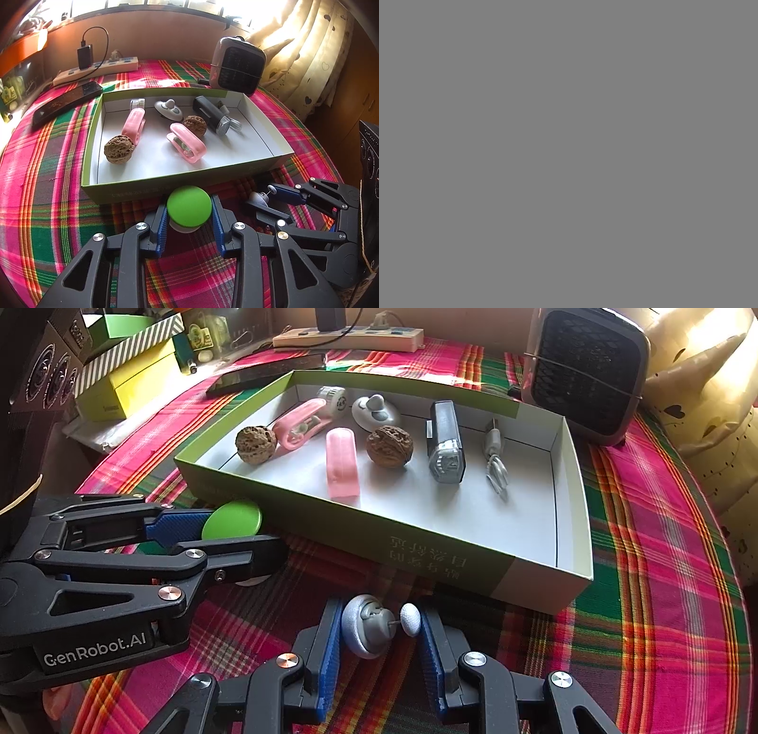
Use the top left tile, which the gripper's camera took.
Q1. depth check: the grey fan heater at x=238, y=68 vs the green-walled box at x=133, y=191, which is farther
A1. The more distant is the grey fan heater.

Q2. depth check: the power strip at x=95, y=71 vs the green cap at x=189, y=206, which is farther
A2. The more distant is the power strip.

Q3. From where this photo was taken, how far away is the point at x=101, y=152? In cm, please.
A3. The camera is 14.4 centimetres from the point at x=101, y=152.

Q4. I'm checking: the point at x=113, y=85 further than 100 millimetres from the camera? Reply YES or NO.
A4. YES.

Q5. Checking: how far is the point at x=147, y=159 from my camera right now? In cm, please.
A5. I'd say 15.3 centimetres.

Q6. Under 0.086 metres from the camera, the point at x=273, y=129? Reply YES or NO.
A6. NO.

